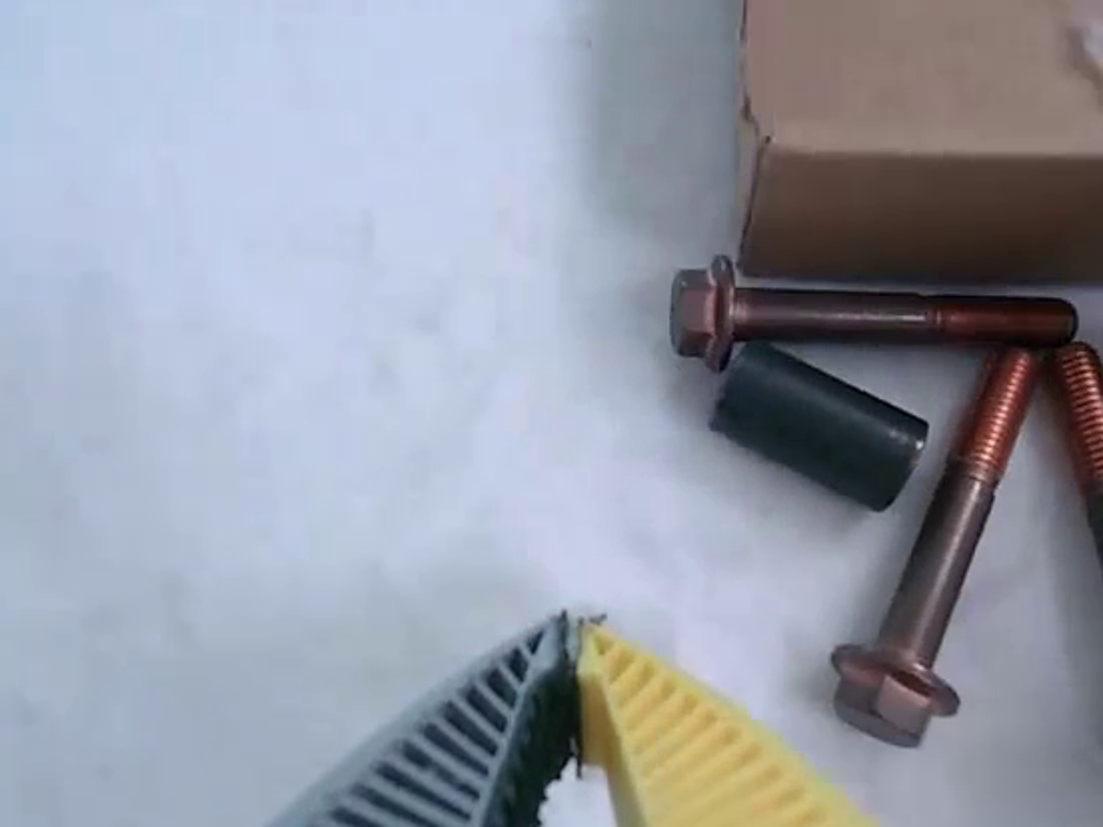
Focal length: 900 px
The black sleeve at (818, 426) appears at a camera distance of 15.3 centimeters.
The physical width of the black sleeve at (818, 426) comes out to 1.7 centimeters.
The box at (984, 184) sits 14.8 centimeters from the camera.
